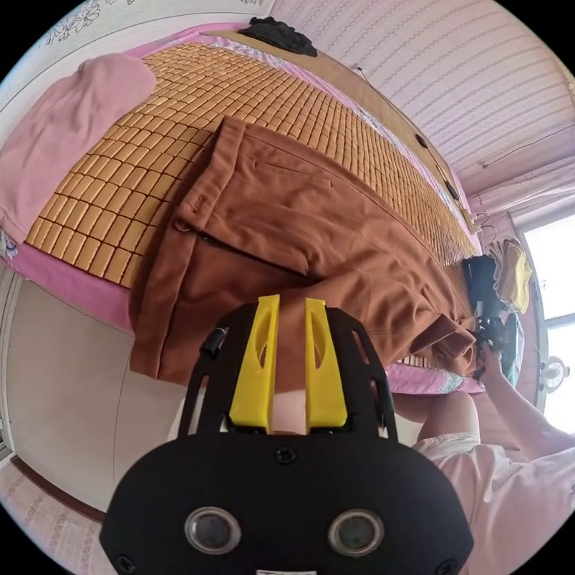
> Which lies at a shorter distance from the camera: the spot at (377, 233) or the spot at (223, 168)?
The spot at (223, 168)
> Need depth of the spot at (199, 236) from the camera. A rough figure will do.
9 in
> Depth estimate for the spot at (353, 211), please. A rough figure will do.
15 in
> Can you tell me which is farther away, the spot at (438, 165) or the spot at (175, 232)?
The spot at (438, 165)
